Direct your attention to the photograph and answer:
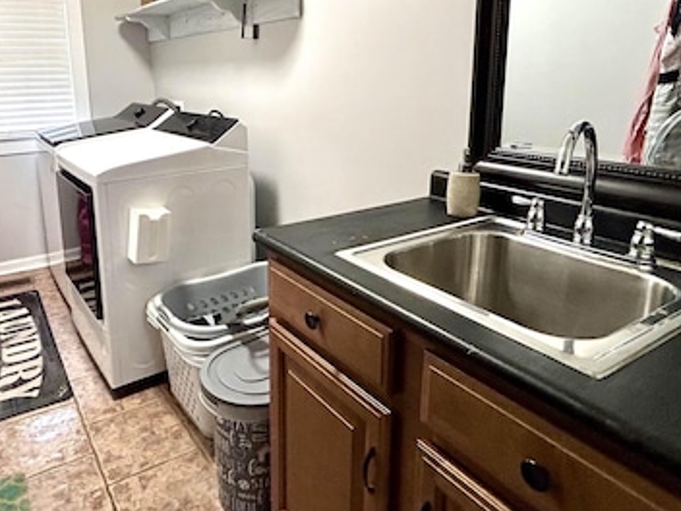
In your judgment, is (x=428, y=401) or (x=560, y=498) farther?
(x=428, y=401)

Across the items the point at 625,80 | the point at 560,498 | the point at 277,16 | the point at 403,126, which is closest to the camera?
the point at 560,498

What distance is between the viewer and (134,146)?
2.12 meters

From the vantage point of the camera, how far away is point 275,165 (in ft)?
7.58

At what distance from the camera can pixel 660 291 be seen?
3.61 ft

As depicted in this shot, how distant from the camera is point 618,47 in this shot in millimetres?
1214

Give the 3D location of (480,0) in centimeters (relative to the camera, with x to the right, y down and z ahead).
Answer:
(36, -67, 135)

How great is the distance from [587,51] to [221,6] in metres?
1.54

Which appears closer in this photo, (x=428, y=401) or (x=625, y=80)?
(x=428, y=401)

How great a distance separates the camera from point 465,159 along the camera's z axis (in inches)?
59.6

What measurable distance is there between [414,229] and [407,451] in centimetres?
51

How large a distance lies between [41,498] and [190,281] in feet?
2.89

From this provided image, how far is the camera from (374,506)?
1.12 m

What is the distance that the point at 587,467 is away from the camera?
74 cm

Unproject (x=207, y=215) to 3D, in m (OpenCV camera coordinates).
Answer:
(-0.56, -0.17, 2.10)

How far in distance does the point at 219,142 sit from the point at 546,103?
1.22m

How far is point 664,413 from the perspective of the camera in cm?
72

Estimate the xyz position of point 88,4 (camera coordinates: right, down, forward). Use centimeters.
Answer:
(-165, -164, 296)

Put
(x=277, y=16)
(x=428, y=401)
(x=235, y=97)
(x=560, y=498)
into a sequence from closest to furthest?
(x=560, y=498)
(x=428, y=401)
(x=277, y=16)
(x=235, y=97)

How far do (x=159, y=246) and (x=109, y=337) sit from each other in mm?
439

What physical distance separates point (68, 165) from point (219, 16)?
3.48ft

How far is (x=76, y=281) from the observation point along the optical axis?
2.36 meters

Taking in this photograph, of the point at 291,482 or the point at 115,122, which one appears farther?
the point at 115,122
